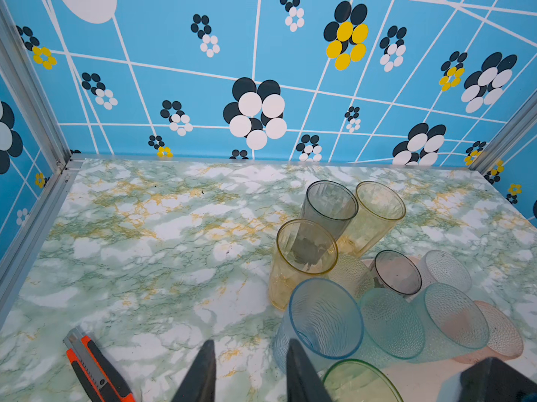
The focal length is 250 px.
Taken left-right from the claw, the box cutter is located 7 inches to the left.
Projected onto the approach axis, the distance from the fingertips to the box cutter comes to 5 inches.
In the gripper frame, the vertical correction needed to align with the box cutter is 9 inches down.
